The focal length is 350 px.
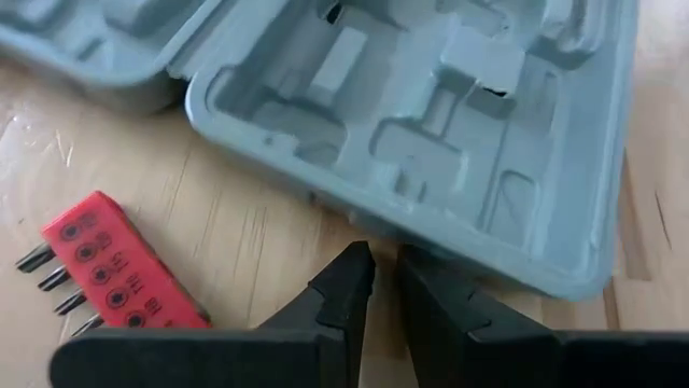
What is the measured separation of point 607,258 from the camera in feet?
0.290

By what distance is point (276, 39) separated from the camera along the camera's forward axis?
10.0cm

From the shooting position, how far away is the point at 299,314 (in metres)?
0.063

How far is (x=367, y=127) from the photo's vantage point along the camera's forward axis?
105mm

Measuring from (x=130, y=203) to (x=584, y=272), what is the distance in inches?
4.74

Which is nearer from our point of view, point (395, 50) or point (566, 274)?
point (566, 274)

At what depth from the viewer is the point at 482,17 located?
126 millimetres

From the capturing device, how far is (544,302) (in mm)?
102

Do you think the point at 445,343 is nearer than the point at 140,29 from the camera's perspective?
Yes

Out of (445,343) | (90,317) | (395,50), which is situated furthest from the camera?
(395,50)

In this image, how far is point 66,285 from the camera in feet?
0.286

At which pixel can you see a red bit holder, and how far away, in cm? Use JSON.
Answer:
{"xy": [109, 274], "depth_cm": 8.2}

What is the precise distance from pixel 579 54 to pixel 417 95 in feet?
0.200

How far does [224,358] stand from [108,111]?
98 millimetres

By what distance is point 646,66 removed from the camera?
0.476 ft

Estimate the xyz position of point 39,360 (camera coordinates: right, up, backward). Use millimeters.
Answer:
(-73, -38, -82)

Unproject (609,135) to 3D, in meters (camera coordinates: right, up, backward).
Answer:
(0.076, 0.018, -0.100)

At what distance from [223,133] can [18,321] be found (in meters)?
0.067
